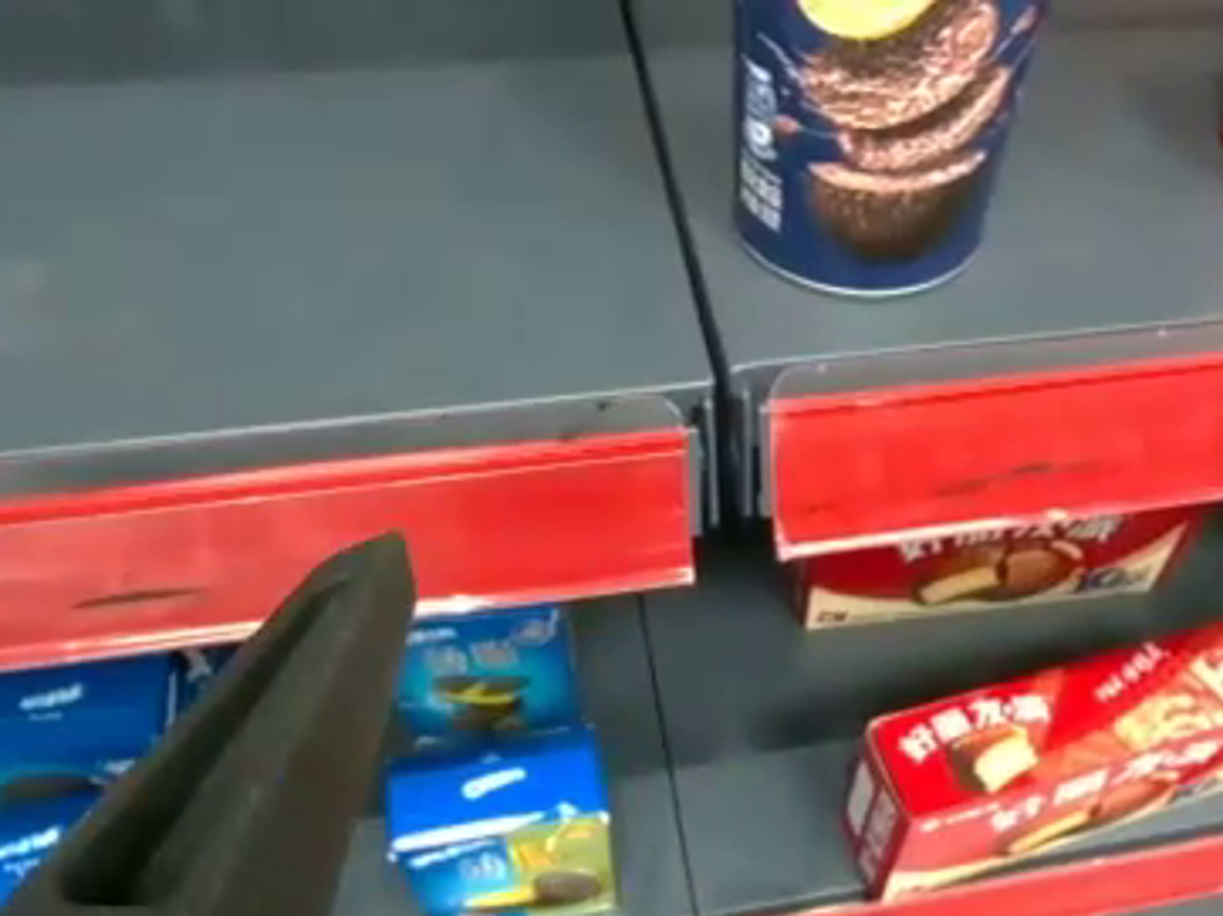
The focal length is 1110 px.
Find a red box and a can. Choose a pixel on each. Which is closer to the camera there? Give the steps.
Red box: at (1052, 755), depth ~ 56.8 cm
Can: at (880, 82), depth ~ 26.0 cm
Compare the depths: 26.0 < 56.8
Answer: can
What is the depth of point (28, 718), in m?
0.515
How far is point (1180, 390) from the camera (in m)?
0.306
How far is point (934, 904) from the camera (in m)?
0.645
